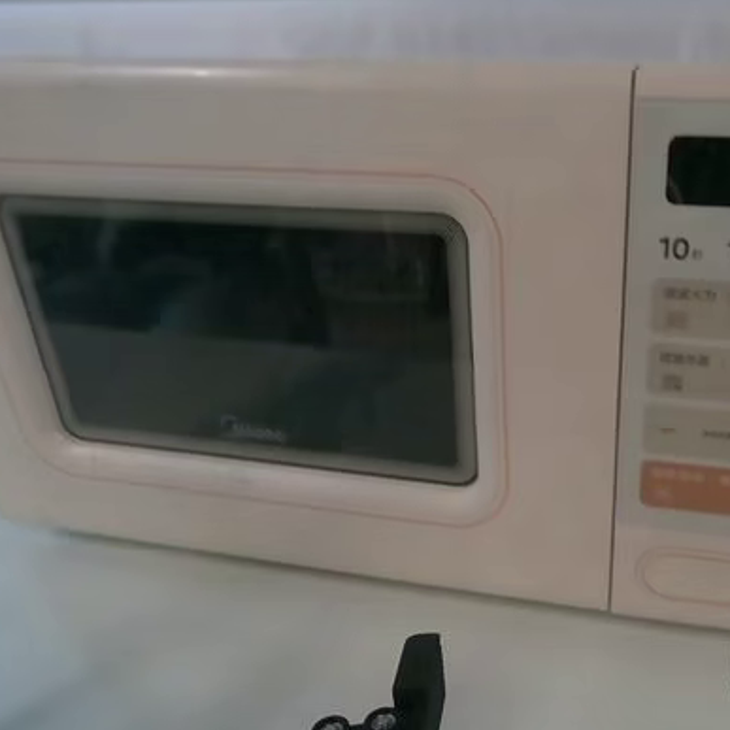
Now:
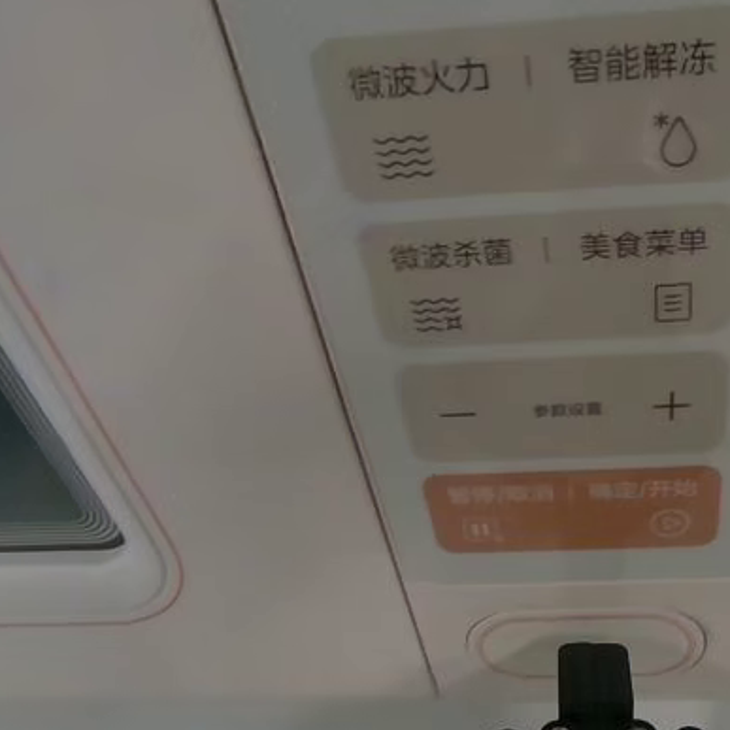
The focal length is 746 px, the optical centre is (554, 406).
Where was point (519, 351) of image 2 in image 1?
[702, 404]
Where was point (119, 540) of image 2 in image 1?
[471, 481]
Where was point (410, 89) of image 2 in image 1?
[685, 297]
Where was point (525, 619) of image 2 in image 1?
[671, 554]
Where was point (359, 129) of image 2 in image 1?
[663, 307]
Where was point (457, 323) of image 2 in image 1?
[679, 388]
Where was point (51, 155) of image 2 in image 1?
[542, 300]
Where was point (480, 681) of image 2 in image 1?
[635, 596]
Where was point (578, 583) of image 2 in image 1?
[703, 534]
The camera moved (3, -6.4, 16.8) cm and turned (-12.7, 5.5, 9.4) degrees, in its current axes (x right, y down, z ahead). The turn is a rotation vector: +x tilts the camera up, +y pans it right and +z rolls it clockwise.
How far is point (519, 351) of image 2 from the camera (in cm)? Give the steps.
Match in image 1: (702, 404)
Lens distortion: small
Corrected for the turn = (702, 404) rotated by (12.7, -5.5, -9.4) degrees = (616, 219)
Shift in y = 219 - 351 = -132 px
Pixels from centre = 219 - 406 = -187 px
Depth = (focal length · move down - pixels from centre · move ahead) / shift = (746 · (-6.4) - (-187) · 16.8) / (-132) = (-4774.4 - (-3141.6)) / (-132) = -1632.8 / (-132) = 12.4 cm
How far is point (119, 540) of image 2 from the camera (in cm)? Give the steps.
Match in image 1: (471, 481)
Lens distortion: small
Corrected for the turn = (471, 481) rotated by (12.7, -5.5, -9.4) degrees = (397, 334)
Shift in x = 397 - 119 = 278 px
Pixels from centre = 397 - 554 = -157 px
Depth = (focal length · move right - pixels from centre · move ahead) / shift = (746 · 3 - (-157) · 16.8) / 278 = (2238 - (-2637.6)) / 278 = 4875.6 / 278 = 17.5 cm
